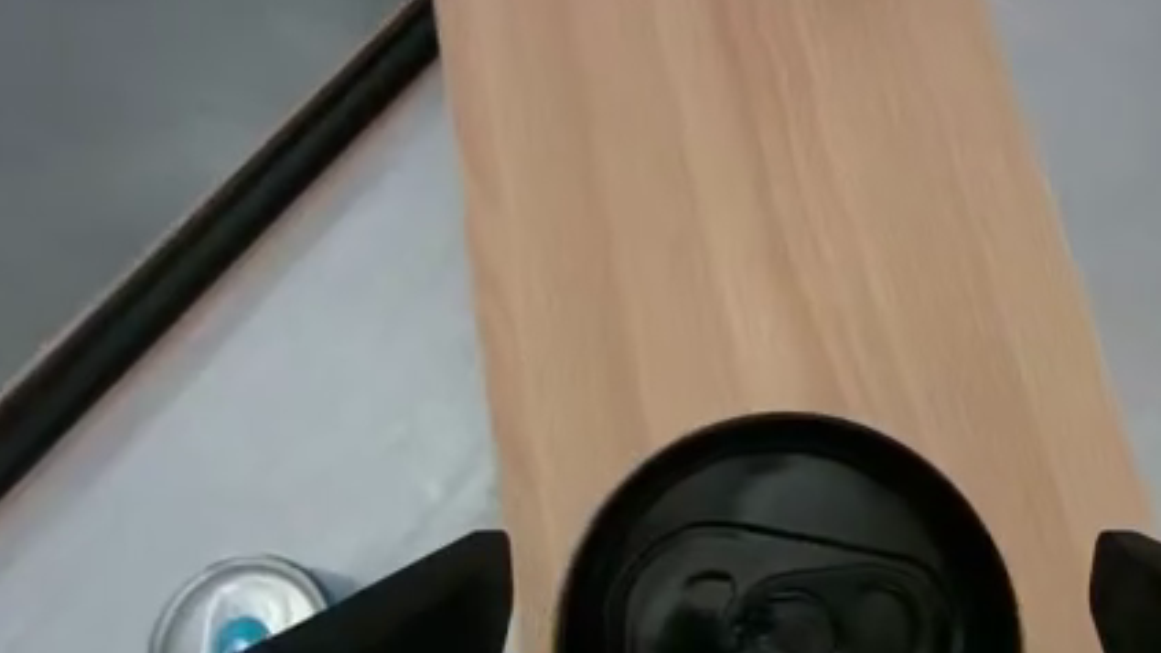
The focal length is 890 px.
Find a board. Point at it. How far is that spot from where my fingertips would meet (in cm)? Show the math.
Where the fingertips would meet: at (795, 569), depth ~ 11.0 cm
Board: at (764, 223), depth ~ 29.0 cm
Forward = object depth - fingertip depth = 29.0 - 11.0 = 18.0 cm
Right of the fingertips ~ 0.7 cm
Down from the fingertips ~ -8.1 cm
Distance = sqrt(forward**2 + right**2 + down**2) = sqrt(18.0**2 + 0.7**2 + (-8.1)**2) = 19.8 cm
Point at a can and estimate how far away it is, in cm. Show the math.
Position in the image: (256, 594)
Edges: (149, 647), (306, 569)
Size in pixels = sqrt((306 - 149)**2 + (647 - 569)**2) = 175 px
Physical size ~ 4.8 cm
Depth = focal length * physical size / size in pixels = 890 * 4.8 / 175 = 24.4 cm
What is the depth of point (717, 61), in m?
0.306
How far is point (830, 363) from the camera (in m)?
0.279
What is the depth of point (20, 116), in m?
1.273
